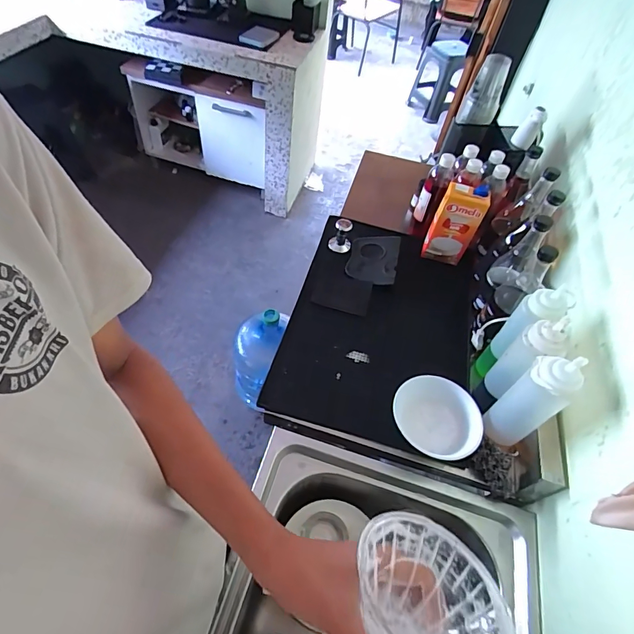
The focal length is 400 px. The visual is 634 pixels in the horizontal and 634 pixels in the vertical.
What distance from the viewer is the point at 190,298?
76.79 inches

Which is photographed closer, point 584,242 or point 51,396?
point 51,396

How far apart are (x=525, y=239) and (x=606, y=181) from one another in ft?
0.635

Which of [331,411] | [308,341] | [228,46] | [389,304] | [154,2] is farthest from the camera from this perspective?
[154,2]

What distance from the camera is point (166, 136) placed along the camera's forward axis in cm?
256.4

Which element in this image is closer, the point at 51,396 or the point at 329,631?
the point at 51,396

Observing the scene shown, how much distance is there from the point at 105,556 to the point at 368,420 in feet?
1.836

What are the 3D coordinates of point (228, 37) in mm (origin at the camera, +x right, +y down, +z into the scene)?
(-430, -1358, 1915)

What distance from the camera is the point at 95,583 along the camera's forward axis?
0.268m

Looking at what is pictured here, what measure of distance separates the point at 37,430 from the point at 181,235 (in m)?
2.052

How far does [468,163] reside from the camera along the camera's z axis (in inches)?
38.10

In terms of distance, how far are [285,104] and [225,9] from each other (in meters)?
0.730

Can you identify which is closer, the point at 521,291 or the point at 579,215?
the point at 521,291

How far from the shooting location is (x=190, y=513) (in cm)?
40.7

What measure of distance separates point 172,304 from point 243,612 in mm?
1430

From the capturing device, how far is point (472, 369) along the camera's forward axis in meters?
0.912

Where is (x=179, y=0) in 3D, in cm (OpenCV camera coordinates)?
(-73.8, -170.4, 210.9)

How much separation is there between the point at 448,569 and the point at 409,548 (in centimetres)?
3.2

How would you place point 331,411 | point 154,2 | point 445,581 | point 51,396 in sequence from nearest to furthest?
point 51,396, point 445,581, point 331,411, point 154,2

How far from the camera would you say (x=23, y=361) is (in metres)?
0.208

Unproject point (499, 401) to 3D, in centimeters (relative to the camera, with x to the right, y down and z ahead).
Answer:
(33.2, 15.4, 75.1)

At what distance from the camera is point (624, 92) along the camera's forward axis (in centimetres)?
88.9

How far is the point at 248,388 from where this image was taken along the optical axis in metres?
1.492
